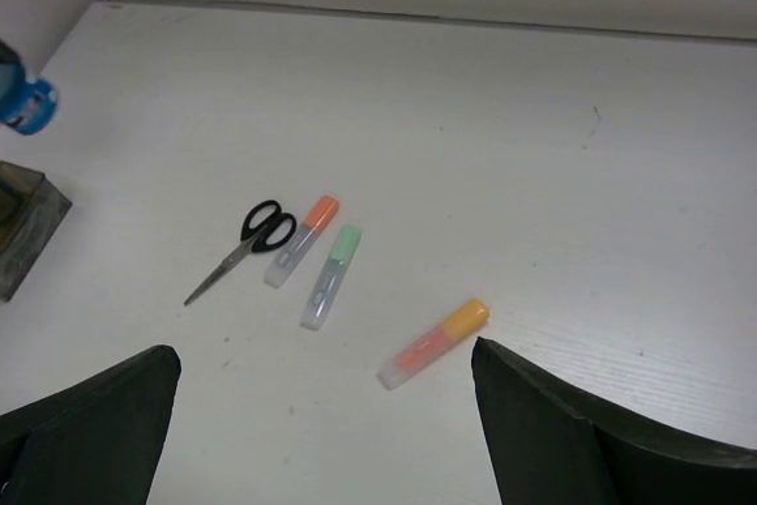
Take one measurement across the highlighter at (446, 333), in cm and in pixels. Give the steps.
Physical span ≈ 12.1 cm
Opposite edges: (381, 382), (484, 306)
Span in pixels = √((484 − 381)² + (382 − 306)²) = 128 px
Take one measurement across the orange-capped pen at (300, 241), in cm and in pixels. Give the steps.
Physical span ≈ 12.1 cm
Opposite edges: (268, 284), (334, 198)
Span in pixels = √((334 − 268)² + (284 − 198)²) = 108 px
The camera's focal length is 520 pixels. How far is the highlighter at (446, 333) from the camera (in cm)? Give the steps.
Distance from the camera = focal length × physical span ÷ span in pixels = 520 × 12.1 ÷ 128 = 49.2 cm
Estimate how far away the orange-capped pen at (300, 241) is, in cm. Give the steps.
Distance from the camera = focal length × physical span ÷ span in pixels = 520 × 12.1 ÷ 108 = 58.3 cm
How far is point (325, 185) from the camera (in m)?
0.604
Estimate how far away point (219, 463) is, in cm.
49.2
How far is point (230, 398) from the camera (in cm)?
51.9
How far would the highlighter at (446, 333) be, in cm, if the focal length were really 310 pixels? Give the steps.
Distance from the camera = focal length × physical span ÷ span in pixels = 310 × 12.1 ÷ 128 = 29.3 cm
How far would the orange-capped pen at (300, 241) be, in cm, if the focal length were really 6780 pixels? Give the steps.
Distance from the camera = focal length × physical span ÷ span in pixels = 6780 × 12.1 ÷ 108 = 759.6 cm
